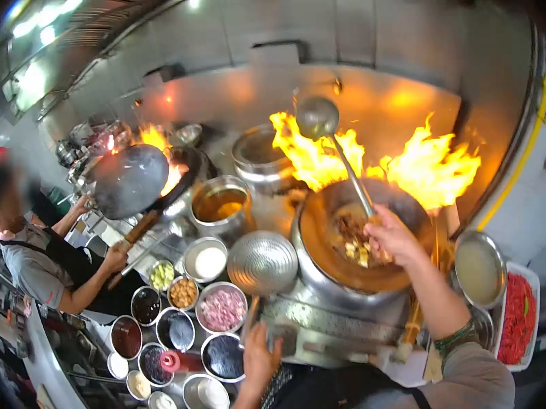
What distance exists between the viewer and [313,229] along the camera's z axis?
2.270 feet

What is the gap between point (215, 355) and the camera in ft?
1.654

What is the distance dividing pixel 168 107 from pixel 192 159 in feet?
3.447

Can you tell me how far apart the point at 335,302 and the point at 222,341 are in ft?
1.298

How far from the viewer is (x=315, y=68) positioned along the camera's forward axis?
74.91 inches

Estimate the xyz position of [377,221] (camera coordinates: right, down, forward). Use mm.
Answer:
(213, 34, 391)

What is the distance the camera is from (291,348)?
0.530 m

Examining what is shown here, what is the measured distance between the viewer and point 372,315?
0.582 metres

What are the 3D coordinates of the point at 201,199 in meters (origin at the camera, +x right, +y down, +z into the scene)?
(-0.282, -0.018, 0.792)

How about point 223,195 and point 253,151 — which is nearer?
point 223,195

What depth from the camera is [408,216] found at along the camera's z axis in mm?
598

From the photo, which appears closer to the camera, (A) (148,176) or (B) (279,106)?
(A) (148,176)

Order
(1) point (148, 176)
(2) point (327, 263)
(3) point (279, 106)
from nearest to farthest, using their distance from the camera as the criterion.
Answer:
(2) point (327, 263) → (1) point (148, 176) → (3) point (279, 106)

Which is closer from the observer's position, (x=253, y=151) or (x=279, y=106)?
(x=253, y=151)

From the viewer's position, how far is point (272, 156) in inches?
45.18

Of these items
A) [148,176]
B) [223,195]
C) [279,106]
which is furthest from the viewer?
[279,106]

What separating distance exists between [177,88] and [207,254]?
1625mm

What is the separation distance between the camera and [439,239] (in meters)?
0.669

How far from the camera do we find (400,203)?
65.2cm

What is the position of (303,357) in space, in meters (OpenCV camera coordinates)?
(0.092, 0.466, 0.509)

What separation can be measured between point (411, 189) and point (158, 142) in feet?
6.242

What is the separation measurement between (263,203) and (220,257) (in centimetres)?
37.0

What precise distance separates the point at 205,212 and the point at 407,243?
723 millimetres
